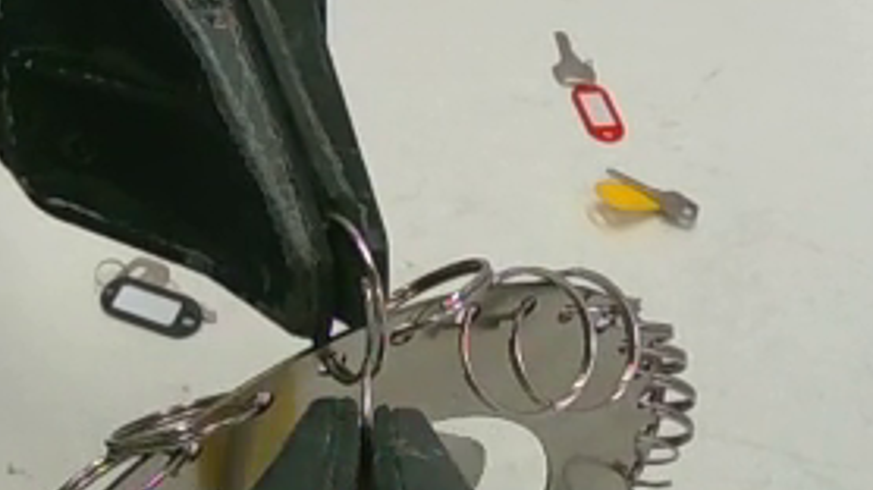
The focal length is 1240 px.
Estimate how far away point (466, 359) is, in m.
0.17
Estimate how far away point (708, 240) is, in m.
0.65
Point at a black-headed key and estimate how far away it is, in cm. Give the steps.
Position in the image: (146, 296)
Edges: (97, 278), (211, 316)
Size in pixels = √((211 − 97)² + (316 − 278)²) = 120 px
Actual size ≈ 5.7 cm
Distance = focal length × actual size ÷ size in pixels = 1240 × 5.7 ÷ 120 = 58.9 cm
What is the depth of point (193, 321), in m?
0.57
